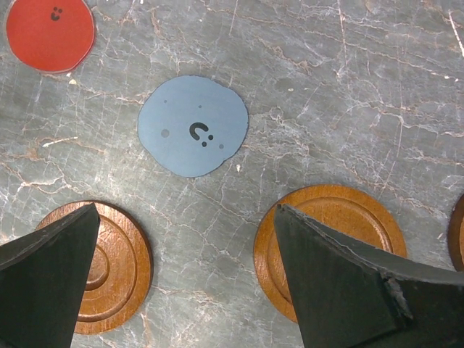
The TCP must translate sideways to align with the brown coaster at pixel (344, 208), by 0.118 meters right.
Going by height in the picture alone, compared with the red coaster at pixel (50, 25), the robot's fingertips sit lower.
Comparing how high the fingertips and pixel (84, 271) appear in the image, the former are higher.
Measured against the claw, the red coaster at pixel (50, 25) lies left.
